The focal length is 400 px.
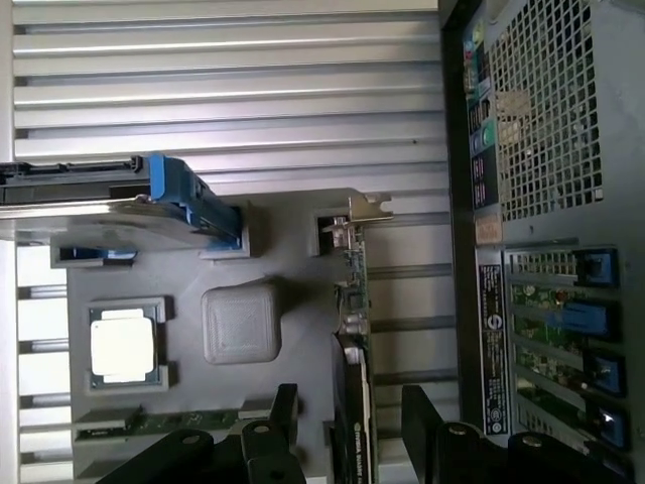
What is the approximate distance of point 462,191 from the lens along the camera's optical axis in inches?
11.19

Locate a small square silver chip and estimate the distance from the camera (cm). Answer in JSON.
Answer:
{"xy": [124, 344], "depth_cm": 27.0}

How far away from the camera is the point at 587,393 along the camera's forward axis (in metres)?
0.168

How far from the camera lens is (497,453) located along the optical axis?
91 mm

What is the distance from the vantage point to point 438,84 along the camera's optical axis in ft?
1.002

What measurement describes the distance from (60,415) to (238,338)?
0.232m

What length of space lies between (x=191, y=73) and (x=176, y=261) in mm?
147

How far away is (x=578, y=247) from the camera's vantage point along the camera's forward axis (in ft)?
0.564

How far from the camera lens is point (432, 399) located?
0.292m

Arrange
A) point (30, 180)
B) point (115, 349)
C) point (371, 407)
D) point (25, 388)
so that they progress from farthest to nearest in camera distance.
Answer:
point (25, 388), point (115, 349), point (371, 407), point (30, 180)

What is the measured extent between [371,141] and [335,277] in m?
0.107

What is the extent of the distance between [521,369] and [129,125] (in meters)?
0.338

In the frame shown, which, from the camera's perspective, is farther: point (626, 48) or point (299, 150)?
point (299, 150)

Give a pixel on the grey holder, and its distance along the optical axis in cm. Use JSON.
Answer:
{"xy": [291, 293], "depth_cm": 28.9}

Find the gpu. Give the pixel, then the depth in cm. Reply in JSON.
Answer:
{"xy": [355, 301], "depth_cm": 22.0}

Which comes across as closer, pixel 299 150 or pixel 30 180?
pixel 30 180

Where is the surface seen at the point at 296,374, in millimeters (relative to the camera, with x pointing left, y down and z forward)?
(18, 92, 286)

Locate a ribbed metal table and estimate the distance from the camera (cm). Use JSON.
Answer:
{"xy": [223, 91], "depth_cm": 30.5}

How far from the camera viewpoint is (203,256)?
0.832 feet

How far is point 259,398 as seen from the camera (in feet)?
0.928

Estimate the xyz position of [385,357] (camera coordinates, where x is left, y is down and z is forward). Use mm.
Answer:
(-47, 82, 294)

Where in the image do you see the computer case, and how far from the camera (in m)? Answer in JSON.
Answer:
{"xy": [543, 152], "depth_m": 0.197}
